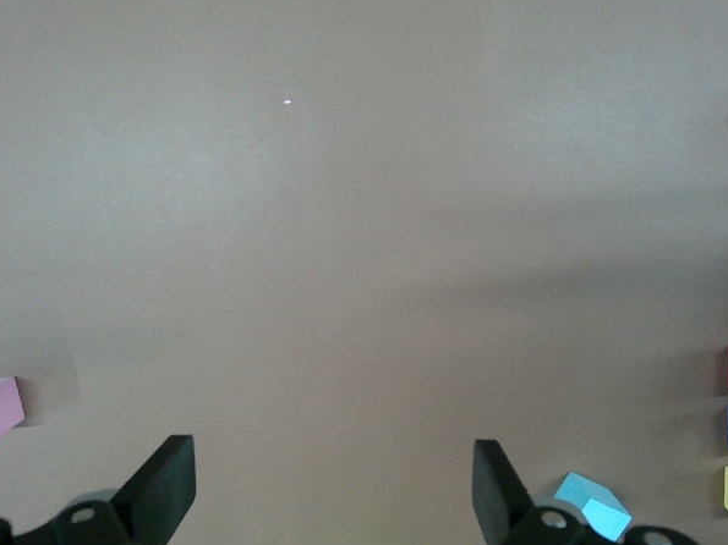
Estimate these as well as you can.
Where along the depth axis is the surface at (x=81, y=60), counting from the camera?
about 52.9 centimetres
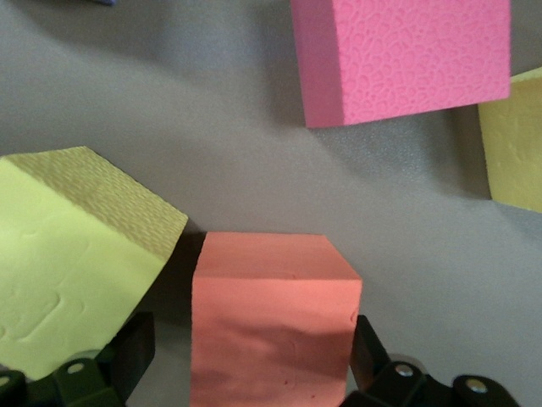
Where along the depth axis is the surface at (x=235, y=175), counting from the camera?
about 16.5 centimetres
